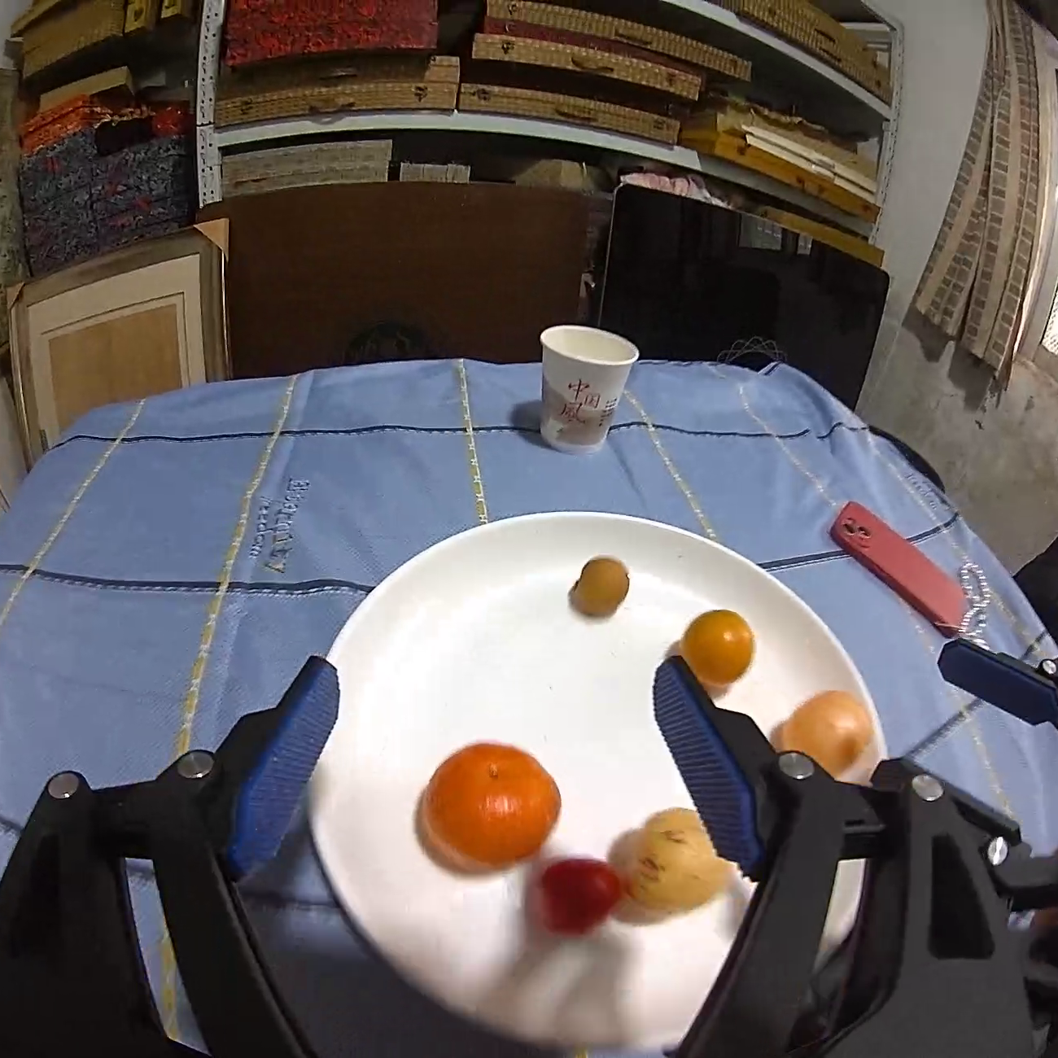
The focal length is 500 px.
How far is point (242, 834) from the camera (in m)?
0.06
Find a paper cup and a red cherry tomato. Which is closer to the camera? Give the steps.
Paper cup: pixel (585, 361), depth ≈ 32.3 cm
Red cherry tomato: pixel (576, 894), depth ≈ 13.4 cm
Comparison: 13.4 < 32.3
Answer: red cherry tomato
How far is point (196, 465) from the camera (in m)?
0.33
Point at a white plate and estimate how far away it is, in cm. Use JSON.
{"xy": [472, 644], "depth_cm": 23.3}
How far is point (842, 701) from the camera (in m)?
0.18
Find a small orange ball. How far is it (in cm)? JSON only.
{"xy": [716, 644], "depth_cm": 21.1}
